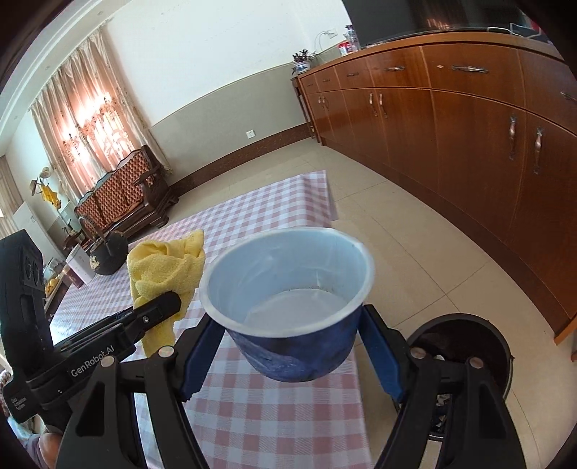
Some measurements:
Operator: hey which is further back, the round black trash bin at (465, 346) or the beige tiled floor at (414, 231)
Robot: the beige tiled floor
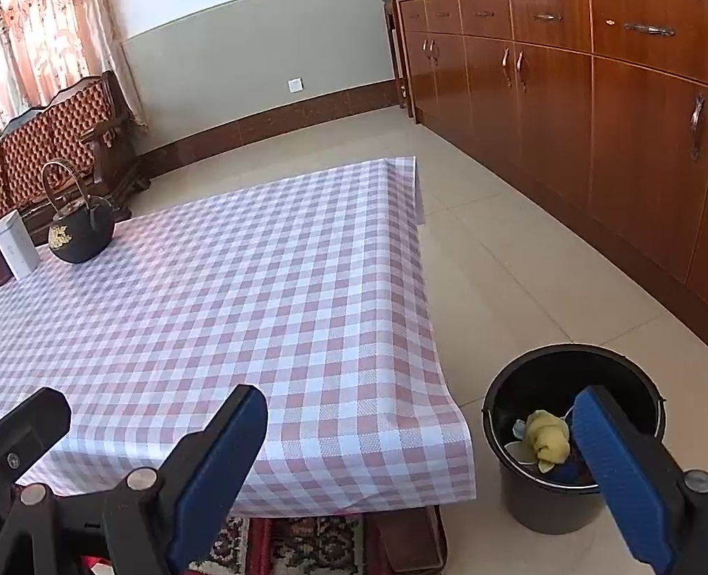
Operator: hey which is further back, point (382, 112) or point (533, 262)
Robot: point (382, 112)
